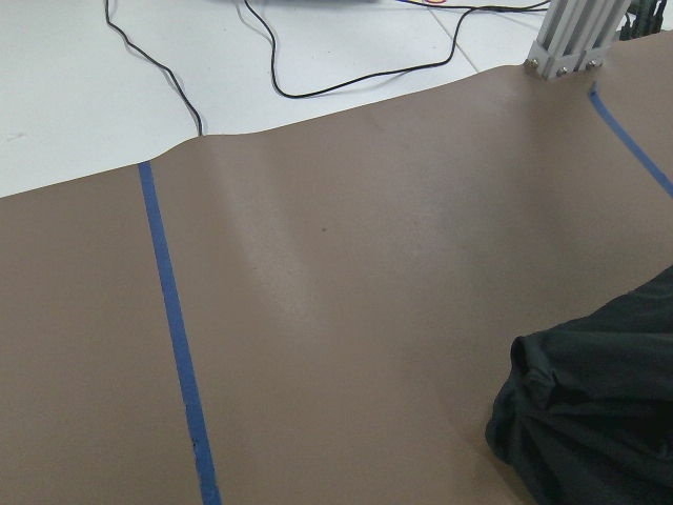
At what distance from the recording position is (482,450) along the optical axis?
0.965 feet

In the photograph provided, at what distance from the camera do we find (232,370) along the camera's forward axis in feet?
1.047

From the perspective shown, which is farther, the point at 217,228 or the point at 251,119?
the point at 251,119

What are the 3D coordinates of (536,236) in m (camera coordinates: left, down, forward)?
(-0.152, -0.015, 0.373)

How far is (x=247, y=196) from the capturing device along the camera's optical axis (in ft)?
1.291

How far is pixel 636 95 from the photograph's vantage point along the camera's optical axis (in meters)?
0.452

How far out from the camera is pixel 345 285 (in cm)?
35.2

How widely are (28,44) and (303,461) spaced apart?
683 mm

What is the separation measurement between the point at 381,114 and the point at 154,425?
0.311 m

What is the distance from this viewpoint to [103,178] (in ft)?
1.322

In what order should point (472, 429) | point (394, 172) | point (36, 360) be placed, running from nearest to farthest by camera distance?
point (472, 429) < point (36, 360) < point (394, 172)

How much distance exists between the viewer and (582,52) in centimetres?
44.5

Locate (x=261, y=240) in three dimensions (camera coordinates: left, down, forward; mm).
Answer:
(58, -11, 372)

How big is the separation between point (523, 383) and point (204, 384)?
19.5 cm

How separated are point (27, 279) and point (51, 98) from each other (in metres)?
0.354

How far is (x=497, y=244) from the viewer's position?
14.55 inches

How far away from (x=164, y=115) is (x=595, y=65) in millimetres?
472

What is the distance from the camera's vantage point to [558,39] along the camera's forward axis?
16.63 inches

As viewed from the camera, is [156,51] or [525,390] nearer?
[525,390]

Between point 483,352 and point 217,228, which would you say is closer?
point 483,352

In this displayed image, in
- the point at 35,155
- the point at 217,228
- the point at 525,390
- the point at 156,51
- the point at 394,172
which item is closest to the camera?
the point at 525,390

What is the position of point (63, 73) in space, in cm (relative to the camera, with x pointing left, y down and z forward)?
(35.4, -23.6, 63.1)

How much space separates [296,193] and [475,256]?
14.9 cm
